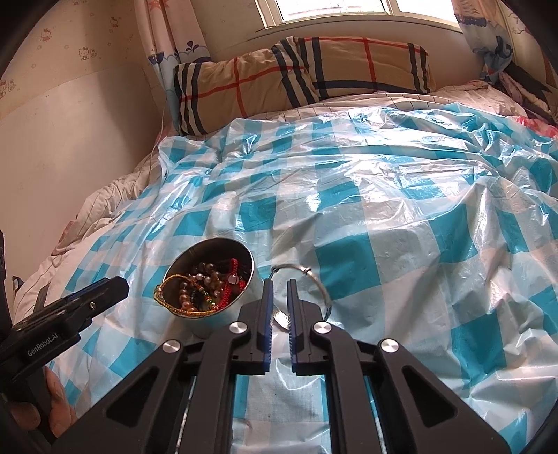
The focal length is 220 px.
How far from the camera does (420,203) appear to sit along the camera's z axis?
0.199 m

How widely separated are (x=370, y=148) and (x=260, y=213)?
243mm

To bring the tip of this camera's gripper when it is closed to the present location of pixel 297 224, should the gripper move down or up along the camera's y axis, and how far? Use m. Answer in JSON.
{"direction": "up", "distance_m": 0.048}

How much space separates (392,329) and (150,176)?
2.685ft

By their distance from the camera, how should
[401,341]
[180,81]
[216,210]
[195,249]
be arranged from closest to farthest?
[401,341] → [195,249] → [216,210] → [180,81]

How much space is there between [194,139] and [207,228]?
2.442ft

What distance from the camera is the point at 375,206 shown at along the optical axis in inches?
8.31

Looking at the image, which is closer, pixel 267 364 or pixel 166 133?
pixel 267 364

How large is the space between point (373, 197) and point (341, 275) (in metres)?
0.101

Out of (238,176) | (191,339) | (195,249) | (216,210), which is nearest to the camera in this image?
(191,339)

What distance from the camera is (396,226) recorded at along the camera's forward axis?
17.1 cm

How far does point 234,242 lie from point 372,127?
1.579 ft

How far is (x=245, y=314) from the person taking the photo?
89 mm

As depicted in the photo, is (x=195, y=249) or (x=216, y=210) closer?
(x=195, y=249)

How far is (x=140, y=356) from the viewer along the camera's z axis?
0.166m

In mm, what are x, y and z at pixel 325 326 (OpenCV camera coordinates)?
(17, 35, 74)

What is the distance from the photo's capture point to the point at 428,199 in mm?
202

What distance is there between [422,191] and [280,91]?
730mm

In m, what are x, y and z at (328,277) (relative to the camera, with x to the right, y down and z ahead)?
(0.044, 0.039, 0.189)

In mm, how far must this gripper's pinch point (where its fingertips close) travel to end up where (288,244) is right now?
116

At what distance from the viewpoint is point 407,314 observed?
0.417 ft

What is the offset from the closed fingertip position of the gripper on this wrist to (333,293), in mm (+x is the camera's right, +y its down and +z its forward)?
(45, 14, 47)

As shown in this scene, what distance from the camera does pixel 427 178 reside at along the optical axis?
235 millimetres

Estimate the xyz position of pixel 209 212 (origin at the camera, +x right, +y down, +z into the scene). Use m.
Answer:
(-0.111, -0.034, 0.325)

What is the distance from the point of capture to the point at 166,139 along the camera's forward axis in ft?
2.176

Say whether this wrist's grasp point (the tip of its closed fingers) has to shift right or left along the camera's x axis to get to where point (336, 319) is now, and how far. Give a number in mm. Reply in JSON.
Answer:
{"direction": "right", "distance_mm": 45}
